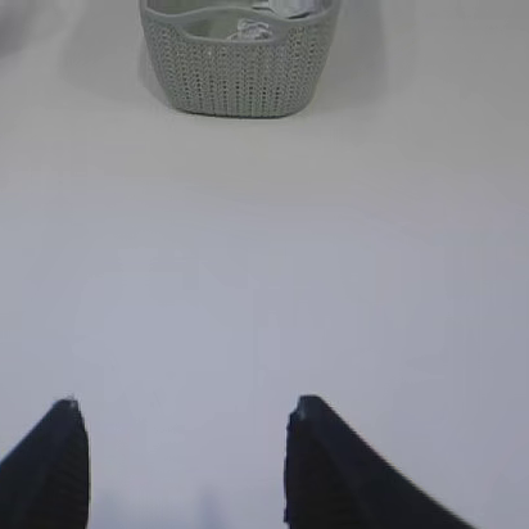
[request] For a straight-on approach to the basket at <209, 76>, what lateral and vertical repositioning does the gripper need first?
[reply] 2.9 cm to the right, 1.7 cm up
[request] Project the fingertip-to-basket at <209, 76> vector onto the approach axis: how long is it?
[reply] 41.4 cm
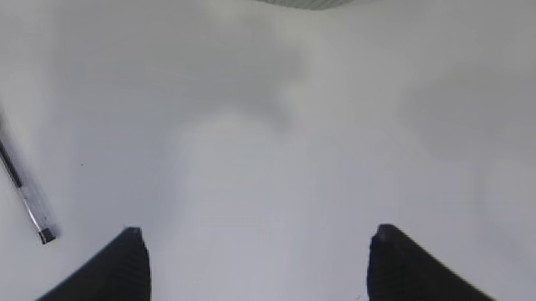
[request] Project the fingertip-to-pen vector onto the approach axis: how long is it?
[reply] 14.8 cm
